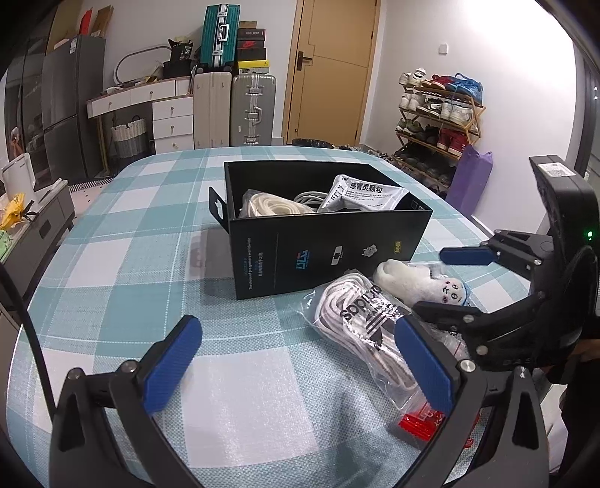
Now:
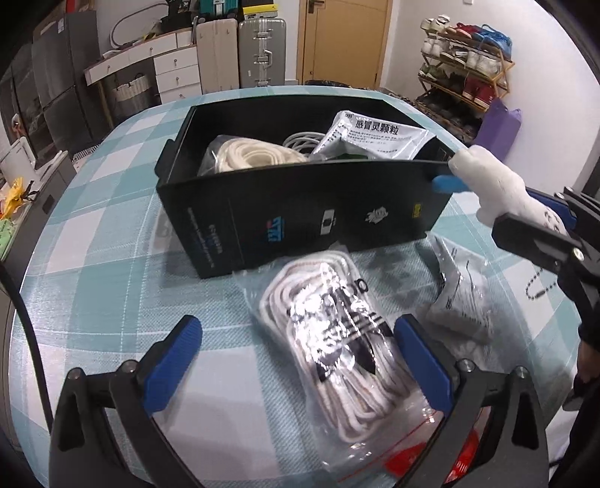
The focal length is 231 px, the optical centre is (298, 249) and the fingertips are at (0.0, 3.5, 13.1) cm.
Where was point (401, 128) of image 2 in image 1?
[384, 187]
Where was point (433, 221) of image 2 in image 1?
[410, 255]
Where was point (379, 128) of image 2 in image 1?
[368, 189]
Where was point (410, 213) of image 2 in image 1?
[393, 249]
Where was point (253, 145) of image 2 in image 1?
[275, 199]
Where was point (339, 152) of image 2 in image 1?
[340, 207]
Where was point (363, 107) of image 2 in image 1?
[353, 170]
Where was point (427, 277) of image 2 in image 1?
[410, 294]
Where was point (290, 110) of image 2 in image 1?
[298, 173]
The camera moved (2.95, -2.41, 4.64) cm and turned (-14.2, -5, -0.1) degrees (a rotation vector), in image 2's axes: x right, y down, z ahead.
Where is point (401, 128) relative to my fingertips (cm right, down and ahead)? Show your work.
Same point in image 1: (384, 187)
Lens distortion: too large to triangulate
Depth ~ 13.7 cm
Right of the camera ~ 7.4 cm
Down from the camera ~ -8.7 cm
From the fingertips = (right, down, depth) - fingertips = (7.4, -8.7, 13.7) - (0.0, 3.5, 13.1) = (7.4, -12.2, 0.6) cm
Between the fingers? no
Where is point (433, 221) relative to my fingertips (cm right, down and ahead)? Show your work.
Same point in image 1: (410, 255)
Lens distortion: too large to triangulate
Depth ~ 15.2 cm
Right of the camera ~ 10.1 cm
Down from the camera ~ -2.1 cm
From the fingertips = (right, down, depth) - fingertips = (10.1, -2.1, 15.2) - (0.0, 3.5, 13.1) = (10.1, -5.6, 2.1) cm
Between the fingers? no
